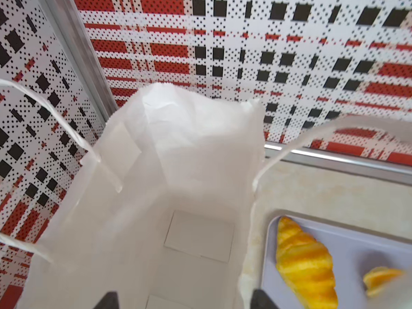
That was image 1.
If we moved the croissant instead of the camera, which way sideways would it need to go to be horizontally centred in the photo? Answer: left
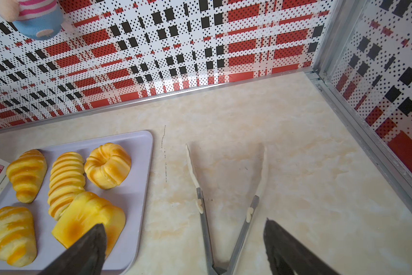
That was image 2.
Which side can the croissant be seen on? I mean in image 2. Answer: left
